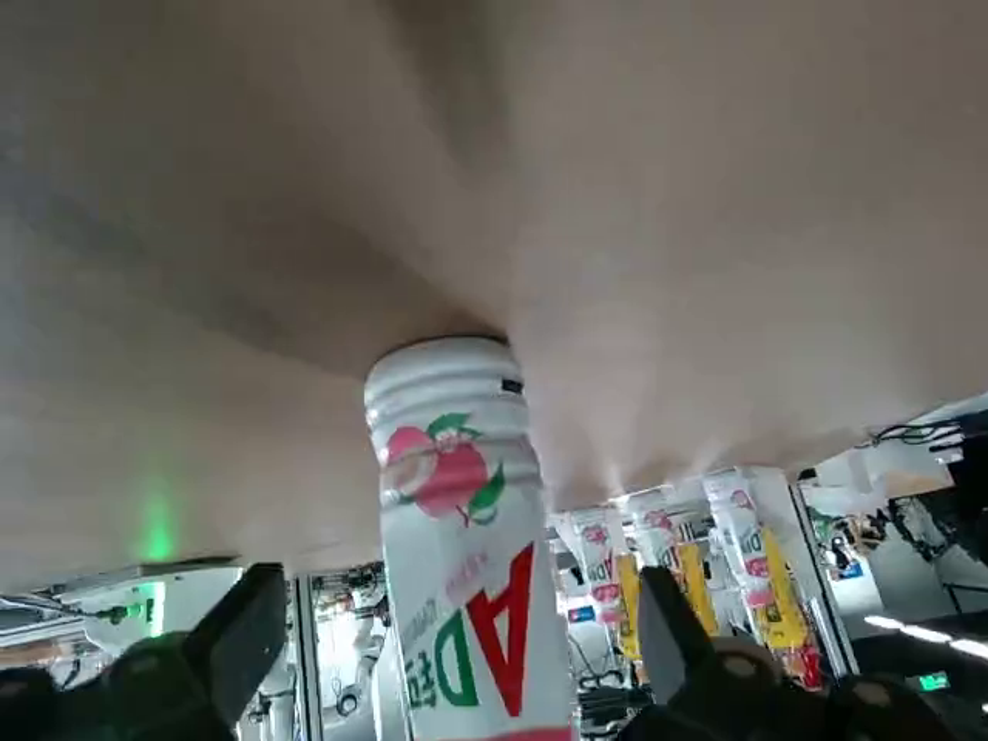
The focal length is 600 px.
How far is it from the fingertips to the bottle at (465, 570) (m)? About 0.043 m
